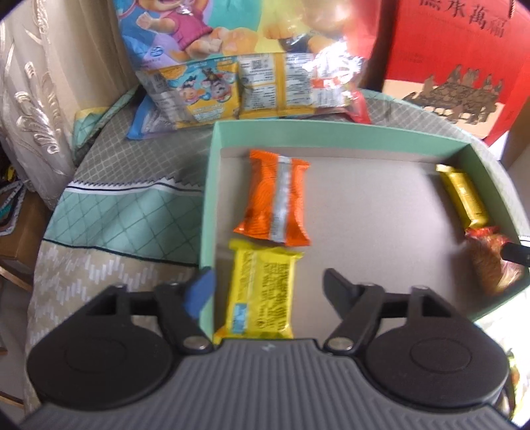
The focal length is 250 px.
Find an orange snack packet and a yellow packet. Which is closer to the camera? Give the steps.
Orange snack packet: at (275, 209), depth ~ 23.0 cm
Yellow packet: at (260, 299), depth ~ 18.8 cm
Comparison: 18.8 < 23.0
Answer: yellow packet
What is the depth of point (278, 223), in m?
0.23
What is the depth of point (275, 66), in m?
0.27
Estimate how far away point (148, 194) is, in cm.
24.8
